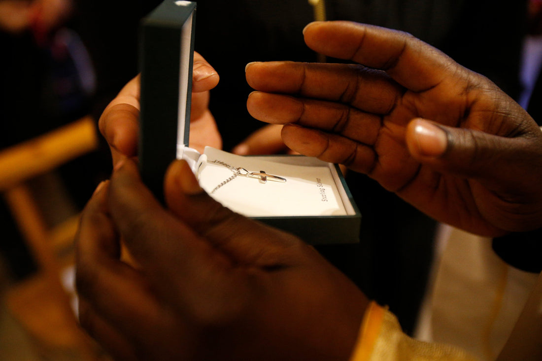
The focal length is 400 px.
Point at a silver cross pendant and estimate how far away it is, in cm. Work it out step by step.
Pixel: (261, 176)
Endpoints: (237, 169), (286, 181)
Span in the image = sqrt((286 - 237)**2 + (181 - 169)**2) = 50 px
Physical span ~ 2.4 cm
Distance from the camera = focal length * physical span / span in the image = 400 * 2.4 / 50 = 19.2 cm
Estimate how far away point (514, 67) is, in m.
0.275
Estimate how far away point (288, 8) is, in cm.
24.1
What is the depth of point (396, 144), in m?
0.201
